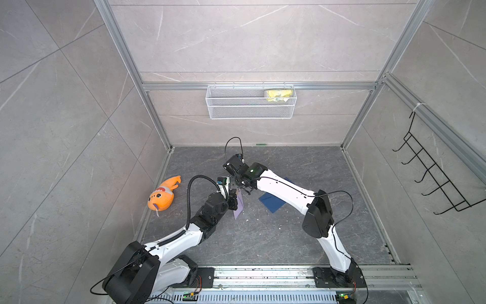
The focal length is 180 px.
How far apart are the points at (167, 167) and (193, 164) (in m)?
0.165
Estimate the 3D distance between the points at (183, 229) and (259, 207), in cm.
47.2
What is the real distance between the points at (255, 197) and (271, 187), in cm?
42.4
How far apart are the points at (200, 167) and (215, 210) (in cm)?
52.5
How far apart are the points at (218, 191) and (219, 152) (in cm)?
51.2
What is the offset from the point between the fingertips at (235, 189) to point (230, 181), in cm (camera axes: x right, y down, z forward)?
-1.7, -4.9, -7.4
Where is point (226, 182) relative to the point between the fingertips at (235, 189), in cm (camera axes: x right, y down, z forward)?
-2.9, -4.6, -10.8
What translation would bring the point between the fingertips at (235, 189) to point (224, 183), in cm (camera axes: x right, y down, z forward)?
-3.7, -4.3, -12.2
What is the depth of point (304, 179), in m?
1.066
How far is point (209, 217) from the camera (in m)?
0.648
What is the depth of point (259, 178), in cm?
59.7
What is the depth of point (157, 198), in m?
0.881
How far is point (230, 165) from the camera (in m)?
0.673
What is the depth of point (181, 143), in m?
1.259
